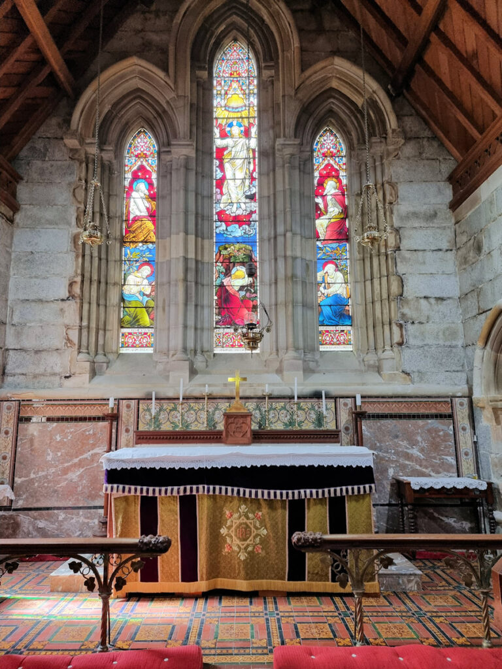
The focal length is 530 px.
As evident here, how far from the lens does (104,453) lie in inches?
245

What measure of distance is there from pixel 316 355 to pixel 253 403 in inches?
44.1

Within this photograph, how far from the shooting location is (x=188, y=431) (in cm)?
534

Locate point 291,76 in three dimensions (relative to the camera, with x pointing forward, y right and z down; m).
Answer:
(7.28, 0.56, -3.56)

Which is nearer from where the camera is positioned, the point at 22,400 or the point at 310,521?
the point at 310,521

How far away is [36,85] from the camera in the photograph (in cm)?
649

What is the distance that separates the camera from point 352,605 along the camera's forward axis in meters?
4.08

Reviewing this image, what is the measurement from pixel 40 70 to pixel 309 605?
21.1ft

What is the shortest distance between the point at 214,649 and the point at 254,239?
17.0 ft

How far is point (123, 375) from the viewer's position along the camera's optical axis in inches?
263

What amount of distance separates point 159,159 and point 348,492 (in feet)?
17.2

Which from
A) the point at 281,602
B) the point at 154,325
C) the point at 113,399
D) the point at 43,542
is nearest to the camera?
the point at 43,542

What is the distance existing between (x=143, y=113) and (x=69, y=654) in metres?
6.59

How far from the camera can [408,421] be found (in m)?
6.34

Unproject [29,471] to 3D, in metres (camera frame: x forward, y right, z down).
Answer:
(6.12, -2.57, 1.59)

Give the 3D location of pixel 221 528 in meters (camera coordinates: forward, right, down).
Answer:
(4.47, -0.25, 1.64)

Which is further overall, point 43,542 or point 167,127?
point 167,127

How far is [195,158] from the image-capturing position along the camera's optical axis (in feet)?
23.6

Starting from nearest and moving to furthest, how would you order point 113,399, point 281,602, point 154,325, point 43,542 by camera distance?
point 43,542 → point 281,602 → point 113,399 → point 154,325

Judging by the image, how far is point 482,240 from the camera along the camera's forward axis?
6051 millimetres

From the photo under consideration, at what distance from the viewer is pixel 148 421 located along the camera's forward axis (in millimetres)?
6336

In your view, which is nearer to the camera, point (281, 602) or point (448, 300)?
point (281, 602)

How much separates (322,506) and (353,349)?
294 centimetres
